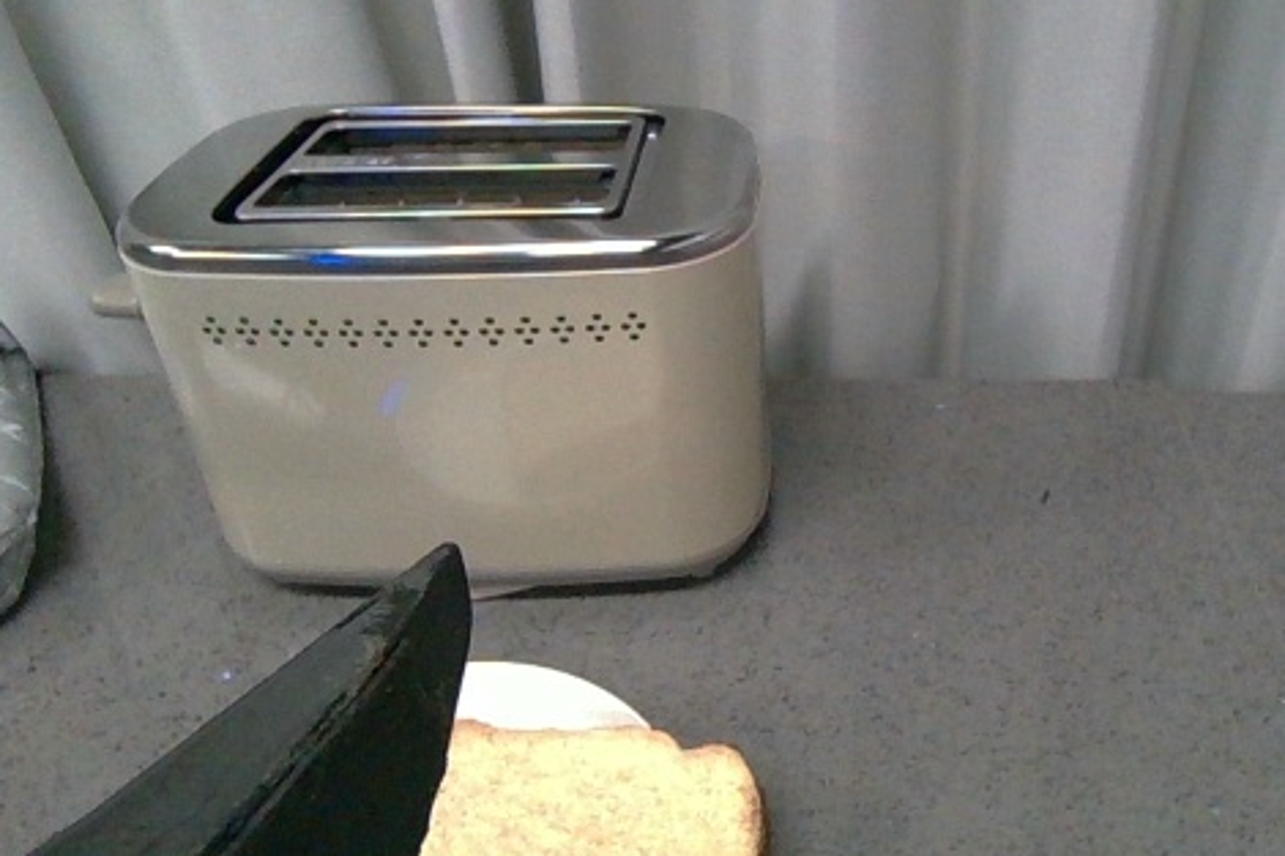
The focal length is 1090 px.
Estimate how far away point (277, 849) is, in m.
0.069
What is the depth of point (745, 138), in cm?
48.9
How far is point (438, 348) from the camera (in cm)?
41.3
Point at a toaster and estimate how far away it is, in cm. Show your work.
Pixel: (441, 324)
Edges: (159, 350), (761, 350)
Size in pixels = 761 - 159 = 602 px
Physical size ≈ 23.6 cm
Distance from the camera = focal length * physical size / size in pixels = 1090 * 23.6 / 602 = 42.7 cm
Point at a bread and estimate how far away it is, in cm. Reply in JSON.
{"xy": [580, 851], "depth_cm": 35.6}
